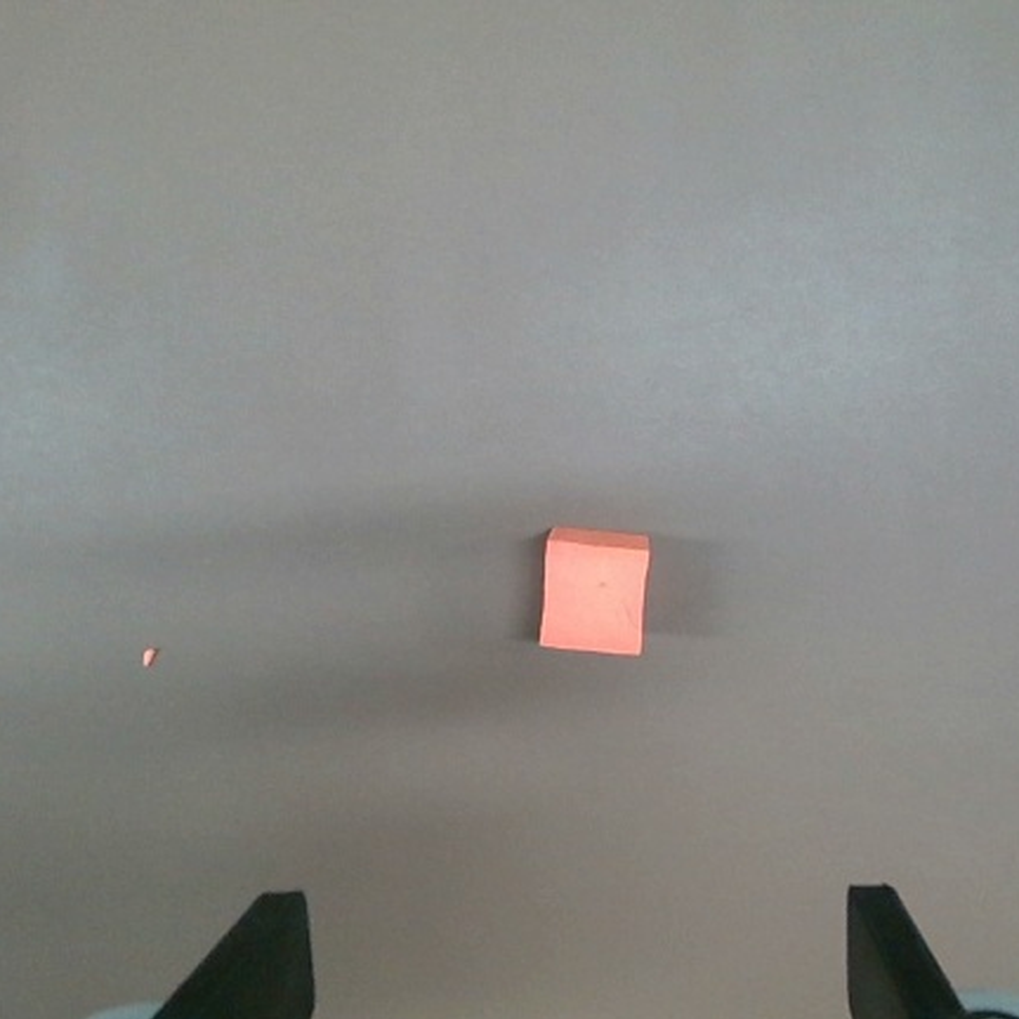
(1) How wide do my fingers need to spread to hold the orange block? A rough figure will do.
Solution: 6 cm
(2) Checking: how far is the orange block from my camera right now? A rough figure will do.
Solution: 52 cm
